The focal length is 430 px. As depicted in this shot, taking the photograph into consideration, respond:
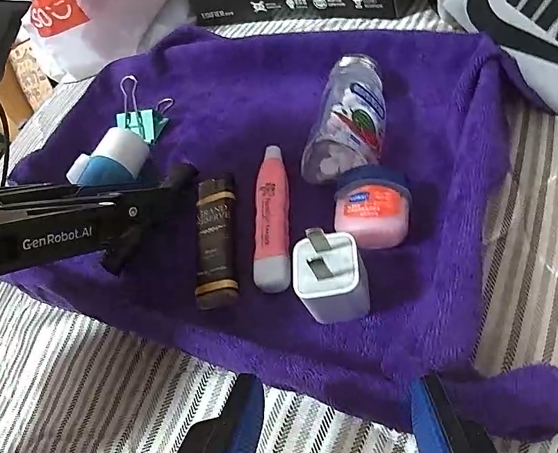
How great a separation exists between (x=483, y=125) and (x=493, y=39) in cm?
7.4

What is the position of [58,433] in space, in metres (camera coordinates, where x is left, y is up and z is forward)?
(0.134, -0.114, 0.205)

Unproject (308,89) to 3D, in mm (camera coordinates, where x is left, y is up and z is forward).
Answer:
(-18, 92, 277)

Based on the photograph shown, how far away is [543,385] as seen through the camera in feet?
0.359

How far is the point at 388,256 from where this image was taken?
0.191 meters

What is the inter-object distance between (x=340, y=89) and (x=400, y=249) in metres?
0.091

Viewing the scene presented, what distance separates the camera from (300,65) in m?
0.278

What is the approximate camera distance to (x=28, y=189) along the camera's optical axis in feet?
0.719

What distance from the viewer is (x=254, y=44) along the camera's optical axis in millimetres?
288

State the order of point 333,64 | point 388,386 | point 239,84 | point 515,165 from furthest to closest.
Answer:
1. point 239,84
2. point 333,64
3. point 515,165
4. point 388,386

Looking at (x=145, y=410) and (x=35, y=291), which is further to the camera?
(x=35, y=291)

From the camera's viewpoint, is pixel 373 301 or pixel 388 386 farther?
pixel 373 301

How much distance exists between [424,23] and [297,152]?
0.540ft

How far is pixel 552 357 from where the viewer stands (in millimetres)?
143

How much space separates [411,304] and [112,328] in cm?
16.8

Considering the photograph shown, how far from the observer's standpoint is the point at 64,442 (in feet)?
0.659

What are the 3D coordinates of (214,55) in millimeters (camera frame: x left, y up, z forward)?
(52, 131, 309)

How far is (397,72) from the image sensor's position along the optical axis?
0.245 m

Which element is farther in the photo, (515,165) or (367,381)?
(515,165)

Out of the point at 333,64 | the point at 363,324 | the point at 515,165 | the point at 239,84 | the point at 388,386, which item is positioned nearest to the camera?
the point at 388,386

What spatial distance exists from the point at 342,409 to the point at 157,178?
7.97 inches

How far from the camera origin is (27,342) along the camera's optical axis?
0.839ft

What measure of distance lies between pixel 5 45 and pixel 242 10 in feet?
0.955
